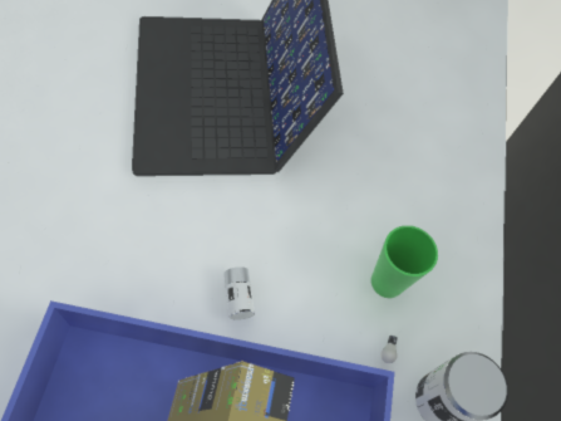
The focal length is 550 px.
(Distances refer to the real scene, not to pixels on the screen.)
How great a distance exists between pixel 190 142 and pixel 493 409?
539 millimetres

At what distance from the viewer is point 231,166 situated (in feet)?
2.645

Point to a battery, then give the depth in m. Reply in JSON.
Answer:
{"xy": [239, 293], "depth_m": 0.693}

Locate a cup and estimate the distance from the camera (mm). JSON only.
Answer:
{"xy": [407, 256], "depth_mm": 725}

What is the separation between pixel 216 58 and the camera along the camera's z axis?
900mm

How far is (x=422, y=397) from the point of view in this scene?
2.146 ft

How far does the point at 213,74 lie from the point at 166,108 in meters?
0.100

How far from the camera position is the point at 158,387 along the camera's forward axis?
2.165ft

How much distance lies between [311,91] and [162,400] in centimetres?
43.2

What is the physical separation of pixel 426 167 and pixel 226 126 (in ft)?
1.043

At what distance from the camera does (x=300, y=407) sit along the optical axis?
66.3 centimetres

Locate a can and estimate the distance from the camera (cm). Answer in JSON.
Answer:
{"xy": [462, 392], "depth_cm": 58.2}

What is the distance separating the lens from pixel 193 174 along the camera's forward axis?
0.800 meters

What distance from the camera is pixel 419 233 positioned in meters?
0.677

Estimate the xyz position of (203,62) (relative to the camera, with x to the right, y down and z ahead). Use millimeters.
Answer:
(-123, -239, 893)

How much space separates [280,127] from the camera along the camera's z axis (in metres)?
0.809

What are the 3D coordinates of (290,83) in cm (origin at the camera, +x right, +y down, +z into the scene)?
(1.5, -18.4, 79.7)
